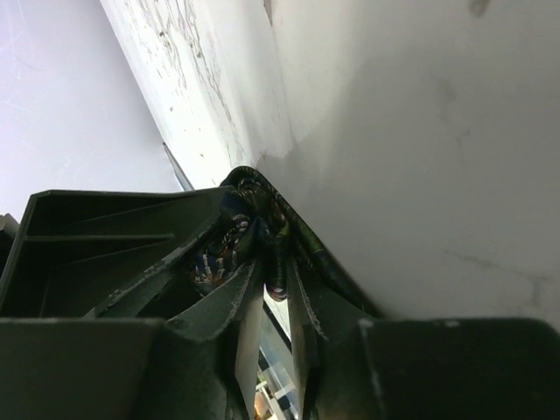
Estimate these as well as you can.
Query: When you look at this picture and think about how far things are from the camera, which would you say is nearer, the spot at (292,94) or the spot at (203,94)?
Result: The spot at (292,94)
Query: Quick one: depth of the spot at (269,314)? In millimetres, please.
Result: 389 mm
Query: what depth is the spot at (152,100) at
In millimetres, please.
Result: 475 mm
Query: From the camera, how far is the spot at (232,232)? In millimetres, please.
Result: 139 mm
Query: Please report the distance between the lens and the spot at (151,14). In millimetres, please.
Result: 204 mm
